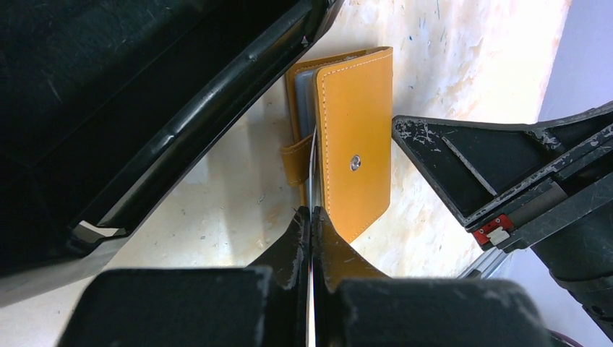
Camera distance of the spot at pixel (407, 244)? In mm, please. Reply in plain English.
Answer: Seen from the camera, the spot at pixel (407, 244) lies at a depth of 303 mm.
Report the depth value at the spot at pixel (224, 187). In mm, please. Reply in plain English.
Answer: Looking through the camera, the spot at pixel (224, 187) is about 148 mm away.
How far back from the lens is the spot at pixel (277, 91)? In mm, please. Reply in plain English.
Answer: The depth of the spot at pixel (277, 91) is 153 mm.
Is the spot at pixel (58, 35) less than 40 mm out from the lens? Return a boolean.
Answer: False
